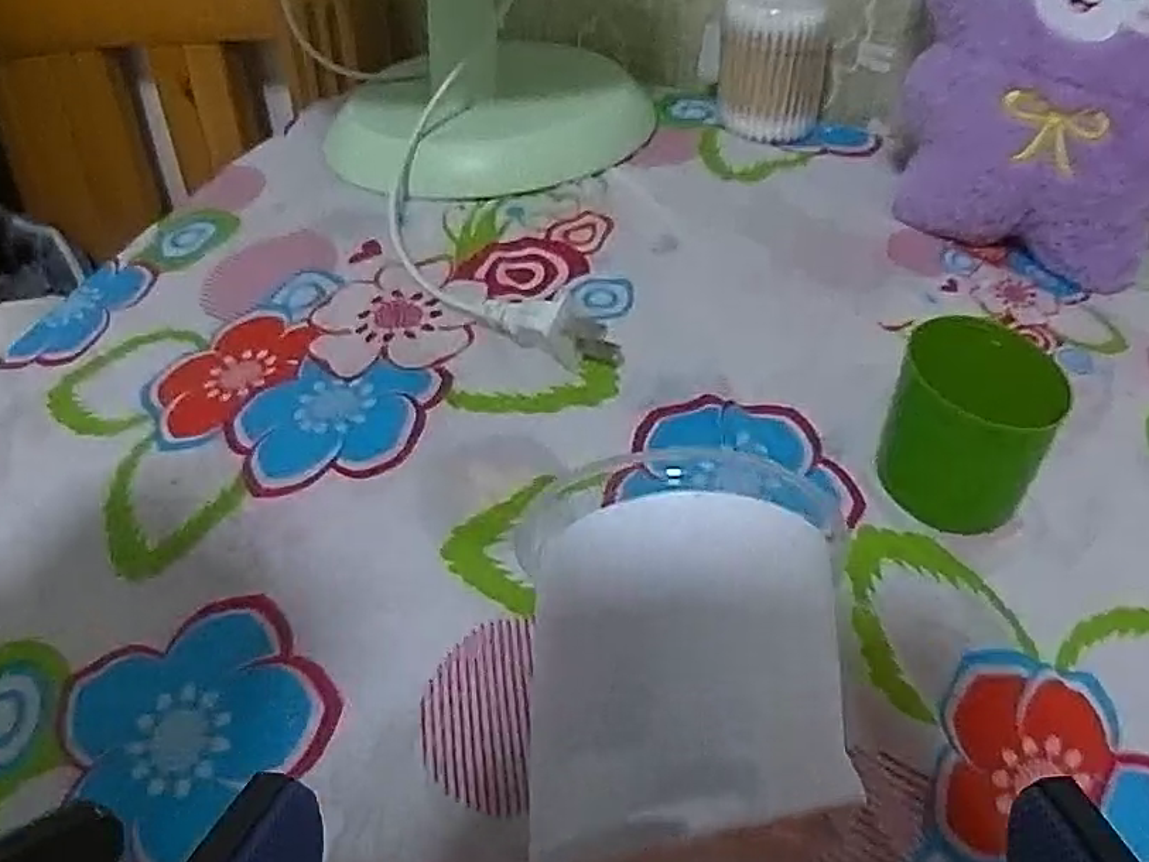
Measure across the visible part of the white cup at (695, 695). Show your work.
Real size ≈ 6.1 cm
Edge pixels: (530, 695), (843, 695)
Size in pixels = 843 - 530 = 313 px
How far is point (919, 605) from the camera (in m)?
0.240
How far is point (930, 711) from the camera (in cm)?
21.8
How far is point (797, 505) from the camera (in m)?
0.260
